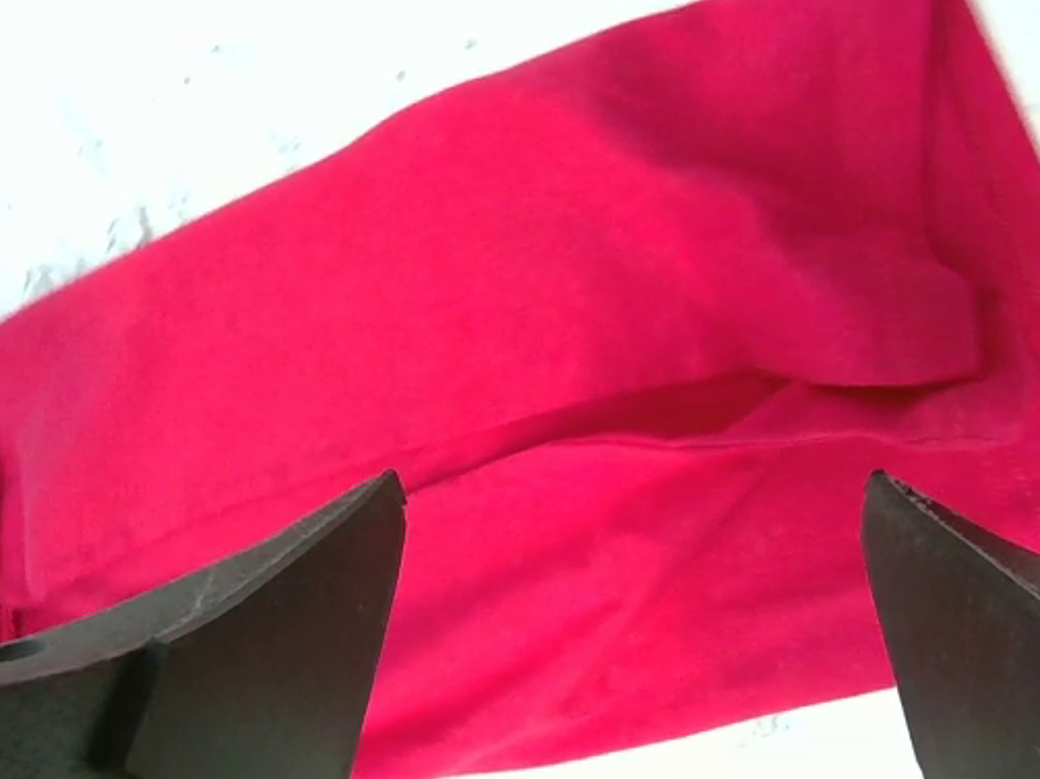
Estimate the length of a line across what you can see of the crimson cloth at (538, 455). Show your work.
Real size ≈ 21.8 cm
Edge pixels: (432, 98), (625, 745)
Apparent size = √((625 − 432)² + (745 − 98)²) = 675 px
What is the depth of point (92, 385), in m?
0.309
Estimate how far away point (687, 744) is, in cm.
25.9
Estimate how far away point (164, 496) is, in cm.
30.4
